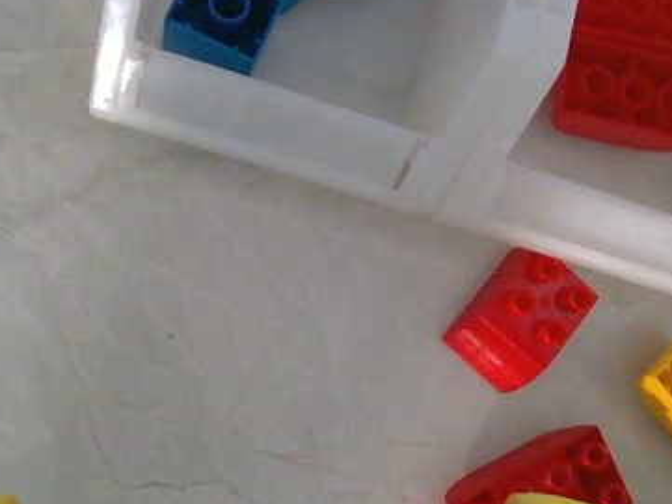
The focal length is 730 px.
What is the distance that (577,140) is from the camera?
0.998 ft

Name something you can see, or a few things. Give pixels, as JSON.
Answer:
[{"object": "red brick", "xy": [540, 482]}]

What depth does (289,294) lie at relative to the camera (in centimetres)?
26.9

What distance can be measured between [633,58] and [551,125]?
1.47 inches

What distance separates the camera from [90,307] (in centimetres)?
24.9

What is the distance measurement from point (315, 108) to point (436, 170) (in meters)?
0.04

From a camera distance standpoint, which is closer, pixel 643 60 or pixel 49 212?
pixel 49 212

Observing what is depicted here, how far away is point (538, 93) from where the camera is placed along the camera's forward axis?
22.3 centimetres

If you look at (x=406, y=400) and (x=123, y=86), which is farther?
(x=406, y=400)

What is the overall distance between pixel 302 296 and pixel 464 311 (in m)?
0.06

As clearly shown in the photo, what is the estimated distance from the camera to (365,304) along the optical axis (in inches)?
10.86

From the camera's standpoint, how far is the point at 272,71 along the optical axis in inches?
10.81

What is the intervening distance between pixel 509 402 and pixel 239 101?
0.502ft

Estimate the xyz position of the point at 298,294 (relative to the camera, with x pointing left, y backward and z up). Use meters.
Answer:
(0.014, -0.270, -0.016)

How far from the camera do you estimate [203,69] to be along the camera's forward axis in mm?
223

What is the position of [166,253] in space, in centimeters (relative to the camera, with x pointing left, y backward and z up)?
(6.1, -25.9, -0.1)

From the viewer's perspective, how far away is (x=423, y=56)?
0.28m

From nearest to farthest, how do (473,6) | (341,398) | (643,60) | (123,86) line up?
(123,86) → (473,6) → (341,398) → (643,60)
